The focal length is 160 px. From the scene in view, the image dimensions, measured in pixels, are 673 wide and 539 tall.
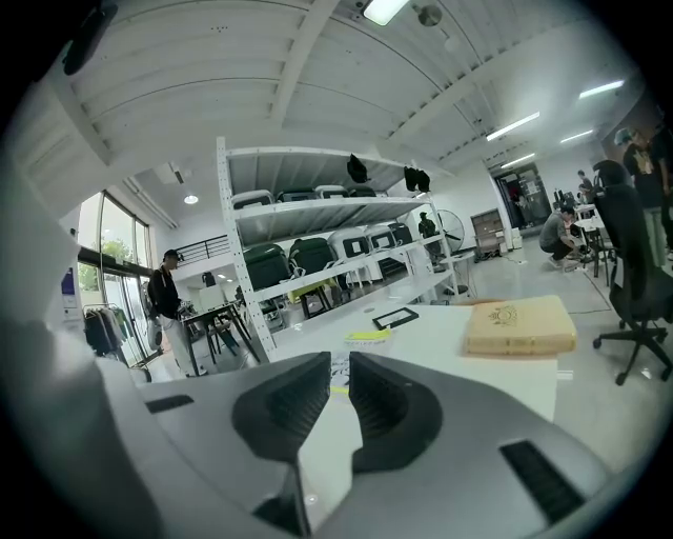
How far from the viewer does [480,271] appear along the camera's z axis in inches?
118.28

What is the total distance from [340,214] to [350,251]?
0.337 meters

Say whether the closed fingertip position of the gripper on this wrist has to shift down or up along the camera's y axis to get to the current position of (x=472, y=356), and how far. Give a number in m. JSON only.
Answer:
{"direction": "down", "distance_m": 0.116}

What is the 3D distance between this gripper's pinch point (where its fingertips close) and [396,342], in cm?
39.0

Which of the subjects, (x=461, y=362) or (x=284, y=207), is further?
(x=284, y=207)

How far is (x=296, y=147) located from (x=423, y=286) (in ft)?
4.955

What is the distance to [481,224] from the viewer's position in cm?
347.6

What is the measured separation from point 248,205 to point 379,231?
3.318ft

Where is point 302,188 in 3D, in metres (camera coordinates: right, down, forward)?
(-0.261, -0.601, 1.022)

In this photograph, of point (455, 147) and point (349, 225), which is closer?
point (349, 225)

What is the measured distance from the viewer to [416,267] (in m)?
2.075

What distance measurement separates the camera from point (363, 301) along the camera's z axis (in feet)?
5.008

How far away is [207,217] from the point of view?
4.962 meters

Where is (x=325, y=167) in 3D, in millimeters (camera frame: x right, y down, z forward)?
(-116, -876, 1159)

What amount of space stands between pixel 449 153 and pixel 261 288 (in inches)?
186.21

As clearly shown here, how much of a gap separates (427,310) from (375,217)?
133.6 centimetres

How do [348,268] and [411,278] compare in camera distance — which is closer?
[348,268]

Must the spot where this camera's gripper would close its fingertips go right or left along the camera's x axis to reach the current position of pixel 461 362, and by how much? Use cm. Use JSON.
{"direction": "right", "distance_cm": 25.3}

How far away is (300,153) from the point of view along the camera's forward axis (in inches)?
34.93

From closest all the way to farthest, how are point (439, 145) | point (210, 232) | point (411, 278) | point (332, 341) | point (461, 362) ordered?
1. point (461, 362)
2. point (332, 341)
3. point (411, 278)
4. point (439, 145)
5. point (210, 232)

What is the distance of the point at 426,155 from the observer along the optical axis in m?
2.860

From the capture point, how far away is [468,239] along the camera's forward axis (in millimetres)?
3885

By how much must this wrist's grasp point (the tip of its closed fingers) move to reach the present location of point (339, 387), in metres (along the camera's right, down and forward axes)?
(0.006, 0.196, 0.200)

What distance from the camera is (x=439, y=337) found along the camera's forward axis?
36.9 centimetres

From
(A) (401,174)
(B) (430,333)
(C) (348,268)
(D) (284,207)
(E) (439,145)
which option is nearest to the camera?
(B) (430,333)

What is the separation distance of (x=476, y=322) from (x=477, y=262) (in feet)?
15.814

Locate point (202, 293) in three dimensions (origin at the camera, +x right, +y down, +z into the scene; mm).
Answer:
(-1607, 218, 1517)
